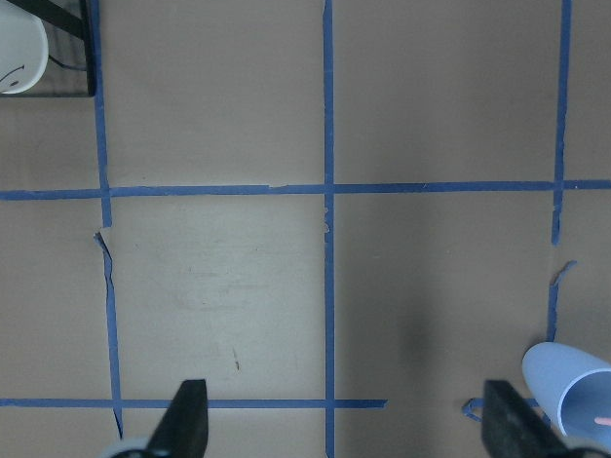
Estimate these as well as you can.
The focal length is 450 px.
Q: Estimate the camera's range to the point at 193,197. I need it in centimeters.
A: 48.2 cm
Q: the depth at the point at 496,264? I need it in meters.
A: 0.481 m
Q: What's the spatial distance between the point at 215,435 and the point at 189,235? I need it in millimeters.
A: 228 mm
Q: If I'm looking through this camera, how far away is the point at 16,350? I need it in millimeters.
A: 505 mm
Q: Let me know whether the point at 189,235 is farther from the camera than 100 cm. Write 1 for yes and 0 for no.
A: 0
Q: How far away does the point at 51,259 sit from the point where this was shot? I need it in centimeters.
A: 49.3 cm
